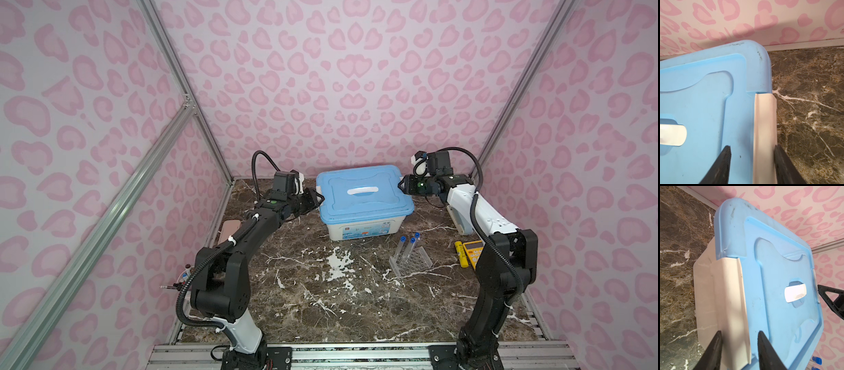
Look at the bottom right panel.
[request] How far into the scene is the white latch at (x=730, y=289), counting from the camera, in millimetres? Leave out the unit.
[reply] 95
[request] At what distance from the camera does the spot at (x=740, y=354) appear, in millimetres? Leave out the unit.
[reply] 93
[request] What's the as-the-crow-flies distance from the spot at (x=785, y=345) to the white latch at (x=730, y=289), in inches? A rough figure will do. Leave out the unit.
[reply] 5
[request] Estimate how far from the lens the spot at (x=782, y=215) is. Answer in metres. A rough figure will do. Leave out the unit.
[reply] 0.42
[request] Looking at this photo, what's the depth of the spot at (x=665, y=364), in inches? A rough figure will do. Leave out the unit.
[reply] 7
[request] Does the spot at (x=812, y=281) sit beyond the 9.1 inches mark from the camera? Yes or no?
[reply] Yes.
